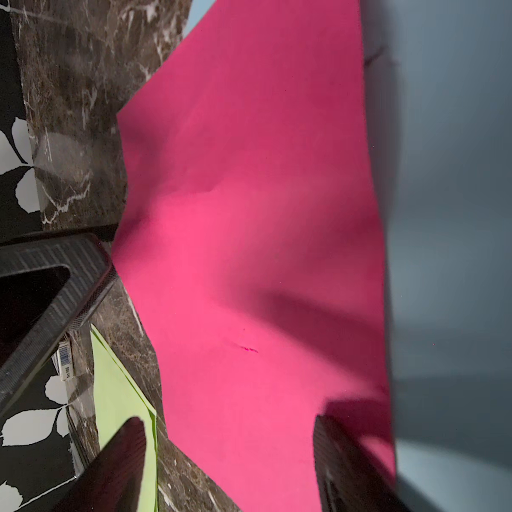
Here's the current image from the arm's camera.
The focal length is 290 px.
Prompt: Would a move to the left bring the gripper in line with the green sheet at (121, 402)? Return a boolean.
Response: True

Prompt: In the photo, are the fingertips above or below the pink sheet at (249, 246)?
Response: Below

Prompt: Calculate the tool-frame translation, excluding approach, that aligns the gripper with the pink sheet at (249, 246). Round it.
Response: Right: 1 centimetre / up: 5 centimetres

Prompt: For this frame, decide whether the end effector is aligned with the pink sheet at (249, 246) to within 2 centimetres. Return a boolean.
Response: False

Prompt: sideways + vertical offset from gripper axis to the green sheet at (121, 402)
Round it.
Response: Left: 10 centimetres / down: 14 centimetres

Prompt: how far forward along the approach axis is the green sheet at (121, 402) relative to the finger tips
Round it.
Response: Roughly 12 centimetres

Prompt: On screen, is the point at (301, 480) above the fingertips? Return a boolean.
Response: False

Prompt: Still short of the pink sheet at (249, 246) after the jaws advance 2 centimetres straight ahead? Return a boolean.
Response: True

